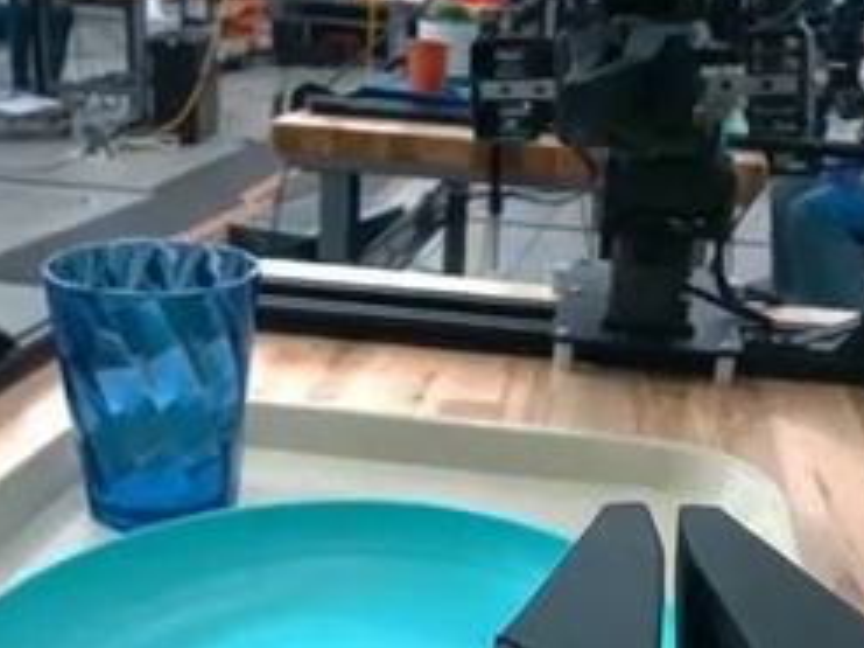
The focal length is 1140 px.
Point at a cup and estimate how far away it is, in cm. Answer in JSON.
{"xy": [148, 299], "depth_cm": 45.8}
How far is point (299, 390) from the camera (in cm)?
67.3
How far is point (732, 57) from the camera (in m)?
0.607
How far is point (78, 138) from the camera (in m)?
5.273
